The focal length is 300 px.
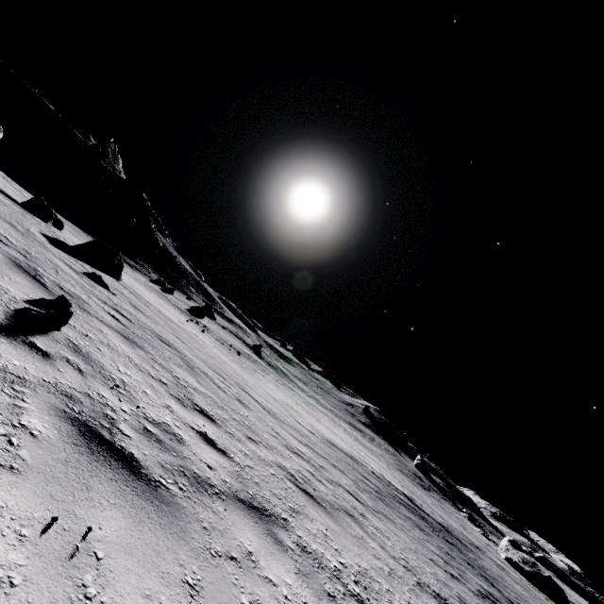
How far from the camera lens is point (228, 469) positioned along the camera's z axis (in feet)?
12.1

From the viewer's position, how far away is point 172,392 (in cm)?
482

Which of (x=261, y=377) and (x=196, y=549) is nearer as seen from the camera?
(x=196, y=549)

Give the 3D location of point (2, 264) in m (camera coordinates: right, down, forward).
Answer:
(-4.22, -0.53, 4.25)

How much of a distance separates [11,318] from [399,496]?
19.6m

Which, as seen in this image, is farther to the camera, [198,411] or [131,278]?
[131,278]

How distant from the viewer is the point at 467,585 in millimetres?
9000

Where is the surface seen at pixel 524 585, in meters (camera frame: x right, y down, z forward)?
(15.97, 20.38, 21.70)

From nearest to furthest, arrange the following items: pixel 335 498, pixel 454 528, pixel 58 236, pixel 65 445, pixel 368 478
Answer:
pixel 65 445, pixel 335 498, pixel 58 236, pixel 368 478, pixel 454 528

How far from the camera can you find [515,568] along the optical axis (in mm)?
32000

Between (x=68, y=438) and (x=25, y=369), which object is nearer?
(x=68, y=438)

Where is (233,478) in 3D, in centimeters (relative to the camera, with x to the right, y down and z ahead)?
(-80, 207, 354)

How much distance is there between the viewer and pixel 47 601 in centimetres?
115

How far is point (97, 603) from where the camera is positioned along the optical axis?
4.17 ft

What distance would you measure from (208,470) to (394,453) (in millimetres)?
71062

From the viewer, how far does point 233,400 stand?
8.23 m

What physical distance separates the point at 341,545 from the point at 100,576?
3901 millimetres

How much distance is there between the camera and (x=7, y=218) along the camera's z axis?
7891mm

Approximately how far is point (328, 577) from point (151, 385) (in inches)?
125

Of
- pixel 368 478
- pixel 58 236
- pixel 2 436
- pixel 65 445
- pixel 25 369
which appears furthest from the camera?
pixel 368 478

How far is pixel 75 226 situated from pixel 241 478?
141 ft

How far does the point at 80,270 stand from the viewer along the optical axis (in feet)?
29.8

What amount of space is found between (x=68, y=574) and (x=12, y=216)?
11241mm
